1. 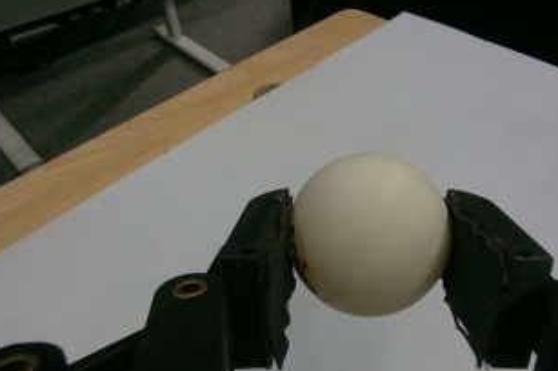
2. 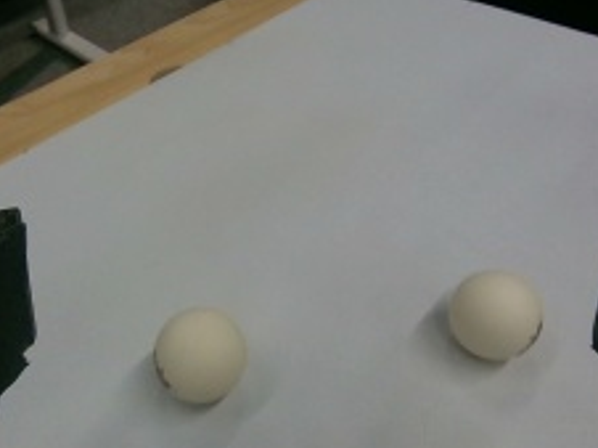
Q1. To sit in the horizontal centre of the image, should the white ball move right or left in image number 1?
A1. left

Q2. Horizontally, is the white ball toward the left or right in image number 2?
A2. left

